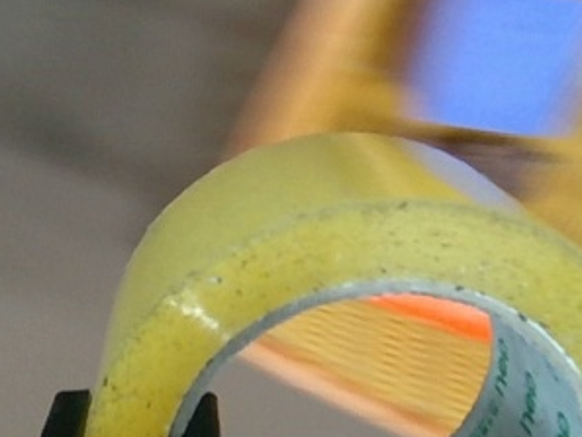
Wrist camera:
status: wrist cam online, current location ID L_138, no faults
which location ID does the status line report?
The reported location ID is L_138.
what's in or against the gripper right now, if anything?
It looks to be holding a roll of yellowish clear tape.
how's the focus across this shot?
The nearest object is fairly sharp, but the background is quite blurry.
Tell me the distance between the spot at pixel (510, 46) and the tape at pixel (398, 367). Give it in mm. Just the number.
183
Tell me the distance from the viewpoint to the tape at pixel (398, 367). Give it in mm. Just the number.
421
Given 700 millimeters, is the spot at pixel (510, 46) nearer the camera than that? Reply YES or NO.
YES
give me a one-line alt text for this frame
A roll of yellowish tape up close, with a blurry woven yellow-orange object and a blue patch behind it.
